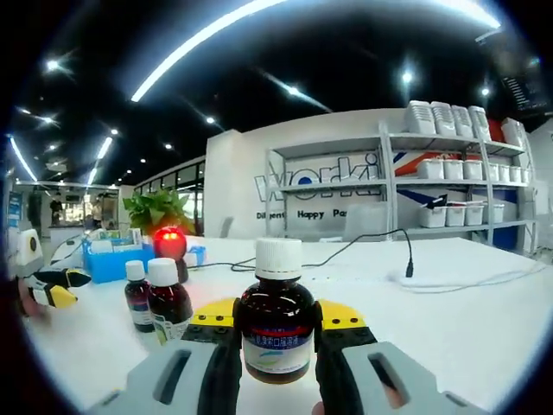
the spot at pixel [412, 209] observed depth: 194.1 cm
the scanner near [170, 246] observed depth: 36.5 cm
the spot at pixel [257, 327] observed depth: 8.2 cm
